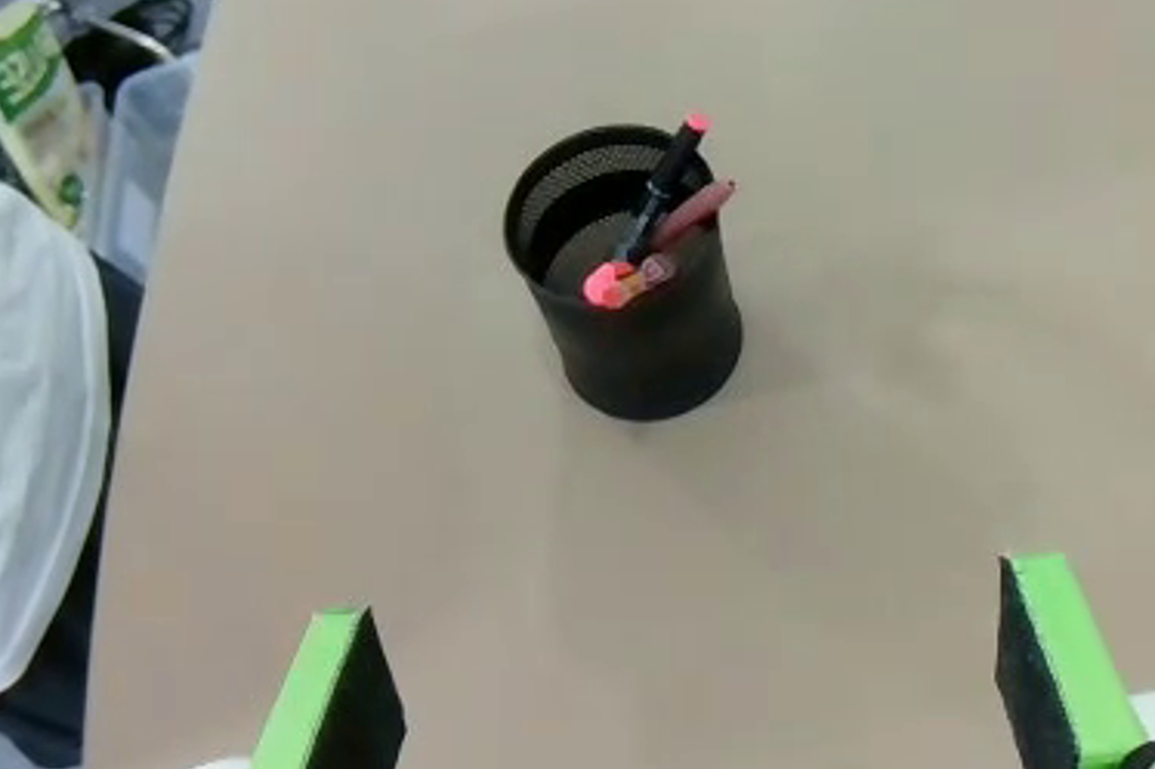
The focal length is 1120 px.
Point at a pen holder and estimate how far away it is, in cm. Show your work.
Pixel: (646, 359)
Endpoints: (566, 139), (691, 408)
Span in pixels = √((691 − 566)² + (408 − 139)²) = 297 px
Actual span ≈ 12.4 cm
Depth = focal length × actual span / span in pixels = 1120 × 12.4 / 297 = 46.8 cm
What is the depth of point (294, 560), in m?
0.470
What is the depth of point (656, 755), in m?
0.408
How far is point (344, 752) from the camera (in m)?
0.122
